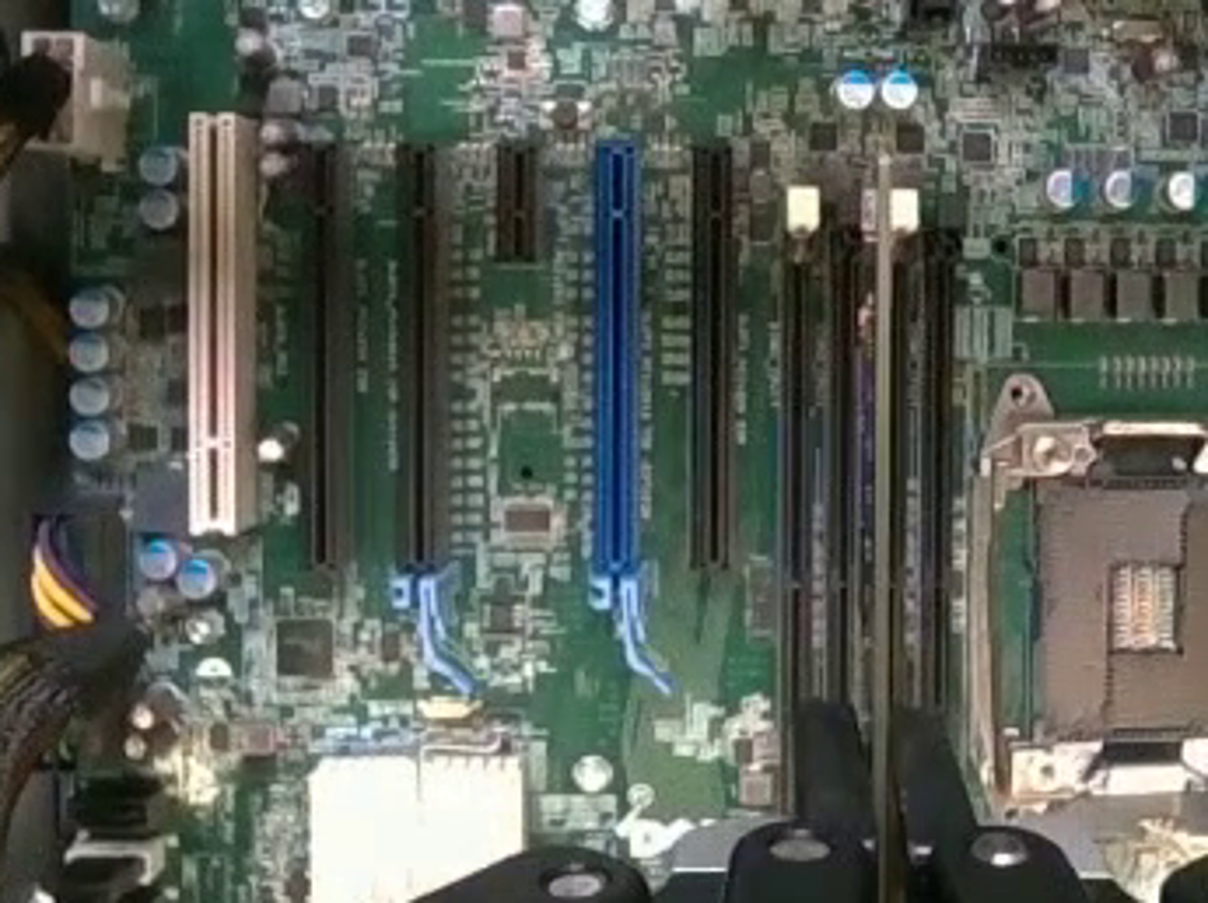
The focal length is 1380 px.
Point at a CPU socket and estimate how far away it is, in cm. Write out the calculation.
Location: (1143, 593)
Edges: (1139, 421), (1139, 796)
Apparent size = 796 − 421 = 375 px
Actual size ≈ 8.2 cm
Depth = focal length × actual size ÷ apparent size = 1380 × 8.2 ÷ 375 = 30.2 cm
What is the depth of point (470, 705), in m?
0.296
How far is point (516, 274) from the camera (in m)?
0.296
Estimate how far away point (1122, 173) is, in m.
0.294
